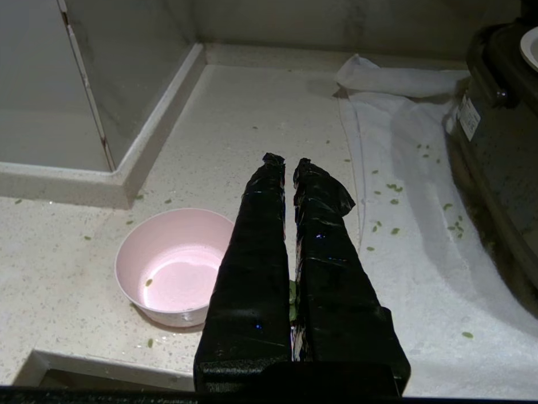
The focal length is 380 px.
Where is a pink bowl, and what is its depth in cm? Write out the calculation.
Pixel: (173, 247)
Edges: (151, 318), (185, 208)
Span in the image = √((185 - 151)² + (318 - 208)²) = 115 px
Real span ≈ 11.1 cm
Distance = focal length · real span / span in the image = 380 · 11.1 / 115 = 36.7 cm
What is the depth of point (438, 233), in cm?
40.8
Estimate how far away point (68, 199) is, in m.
0.434
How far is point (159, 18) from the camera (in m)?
0.512
